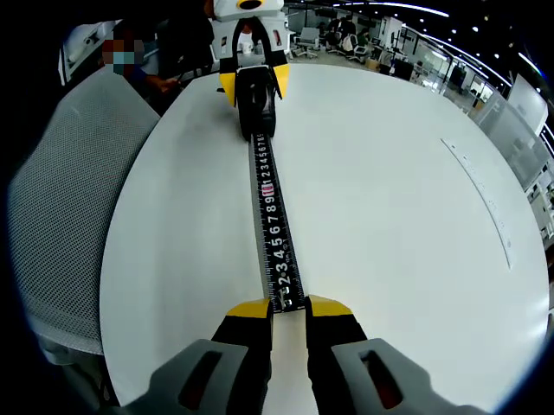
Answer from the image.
nearer the camera? the spot at pixel (311, 69) or the spot at pixel (299, 309) Answer: the spot at pixel (299, 309)
nearer the camera? the spot at pixel (349, 178) or the spot at pixel (220, 117) Answer: the spot at pixel (349, 178)
nearer the camera? the spot at pixel (190, 134) or the spot at pixel (271, 309) Answer: the spot at pixel (271, 309)
How far away from the viewer does the spot at pixel (171, 112) sit? Answer: 0.295 m
How far do you reckon the spot at pixel (349, 178) is from the spot at pixel (271, 309)? Answer: 0.152 m
How long would a straight line from the spot at pixel (190, 134) to the spot at pixel (220, 117) be? Answer: 0.057 m
Tell me how far it is between the spot at pixel (299, 309) and the spot at pixel (311, 69). Answer: 0.581 m
